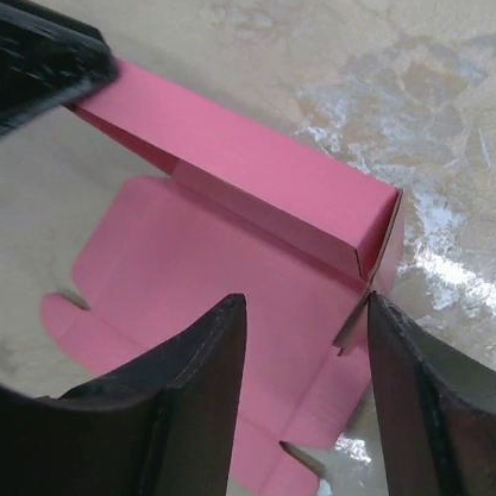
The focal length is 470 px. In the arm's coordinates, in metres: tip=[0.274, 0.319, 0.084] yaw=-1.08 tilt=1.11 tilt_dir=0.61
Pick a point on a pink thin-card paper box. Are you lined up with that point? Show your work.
Pink thin-card paper box: at (243, 215)
Spot straight below the gripper: (340, 318)
Offset right in the image ≈ -0.047 m
Offset up in the image ≈ 0.050 m
Image right, in the arm's axes = (cos(yaw), sin(yaw)) = (cos(-1.08), sin(-1.08)) = (0.471, -0.882)
Image up, in the arm's axes = (-sin(yaw), cos(yaw)) = (0.882, 0.471)
Move = offset right * image right + offset up * image up = -0.047 * (0.471, -0.882) + 0.050 * (0.882, 0.471) = (0.022, 0.065) m
Goal = tip + move = (0.274, 0.319) + (0.022, 0.065) = (0.296, 0.384) m
Length of the move = sqrt(0.022^2 + 0.065^2) = 0.069 m
Lined up (within 0.02 m)? 0.069 >= 0.02, so no
